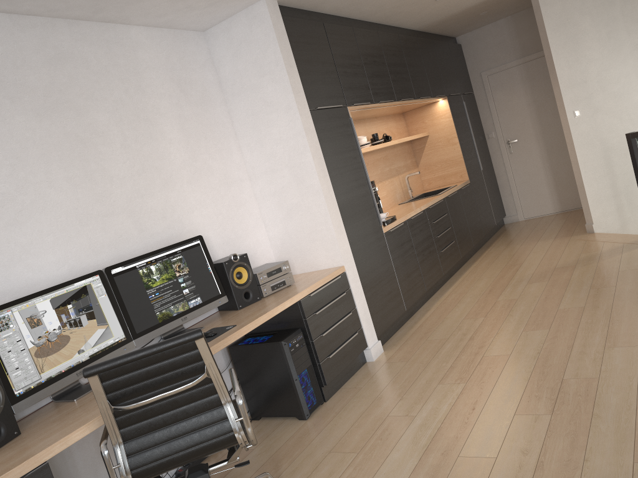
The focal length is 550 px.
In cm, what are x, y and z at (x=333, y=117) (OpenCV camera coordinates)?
(11, -94, 429)

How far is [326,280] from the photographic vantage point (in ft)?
12.5

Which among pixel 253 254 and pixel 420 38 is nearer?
pixel 253 254

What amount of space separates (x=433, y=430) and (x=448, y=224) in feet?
11.1

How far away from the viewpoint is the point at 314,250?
412 centimetres

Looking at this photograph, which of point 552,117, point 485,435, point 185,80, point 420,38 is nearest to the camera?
point 485,435

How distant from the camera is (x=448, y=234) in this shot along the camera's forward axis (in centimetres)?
586

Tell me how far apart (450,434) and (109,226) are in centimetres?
216

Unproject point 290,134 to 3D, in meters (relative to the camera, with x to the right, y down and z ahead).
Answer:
(-0.21, -0.75, 3.98)

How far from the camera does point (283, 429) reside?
3.39 metres

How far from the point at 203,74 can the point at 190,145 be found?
2.02ft

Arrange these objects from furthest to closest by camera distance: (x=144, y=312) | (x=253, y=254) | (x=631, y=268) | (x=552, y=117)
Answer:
1. (x=552, y=117)
2. (x=631, y=268)
3. (x=253, y=254)
4. (x=144, y=312)

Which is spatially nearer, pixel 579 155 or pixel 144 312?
pixel 144 312

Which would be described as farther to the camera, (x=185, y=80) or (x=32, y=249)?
(x=185, y=80)

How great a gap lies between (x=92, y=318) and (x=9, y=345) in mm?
441

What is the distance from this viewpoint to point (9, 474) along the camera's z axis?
1.94 metres

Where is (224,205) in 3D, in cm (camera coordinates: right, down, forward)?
(-68, -24, 397)

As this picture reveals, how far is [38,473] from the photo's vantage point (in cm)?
202

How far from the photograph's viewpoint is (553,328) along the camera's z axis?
3.69 metres

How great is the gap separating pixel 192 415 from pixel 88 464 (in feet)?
3.03

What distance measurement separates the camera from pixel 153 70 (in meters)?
3.65

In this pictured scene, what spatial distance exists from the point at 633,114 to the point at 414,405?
179 inches

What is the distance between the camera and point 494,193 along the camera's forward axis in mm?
7587
